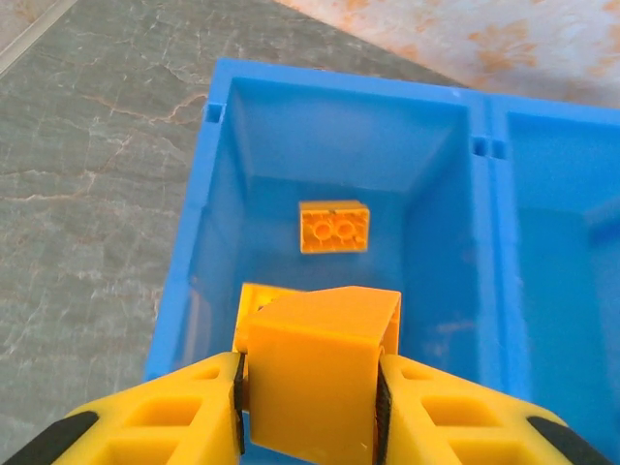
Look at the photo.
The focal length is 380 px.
Operator: depth from camera for the orange brick near (325, 335)
Answer in meters. A rough figure will do.
Robot: 0.08
Operator: For this image, determine the depth of pixel (458, 311). Answer in meters. A rough figure will do.
Robot: 0.19
Operator: Judging from the image, how far is pixel (211, 253) from pixel (346, 364)? Answer in meters. A rough figure will do.
Robot: 0.14
Operator: Say the depth of pixel (524, 240). Answer in meters. A rough figure will do.
Robot: 0.30
Operator: Which one's nearer, pixel (84, 270) or pixel (346, 364)?
Robot: pixel (346, 364)
Operator: The orange brick near (325, 335) is how far from pixel (458, 311)? Answer in meters. A rough figure will do.
Robot: 0.14
Operator: From this vantage point, how far off is pixel (350, 428)? Answer in meters. A rough figure will do.
Robot: 0.08
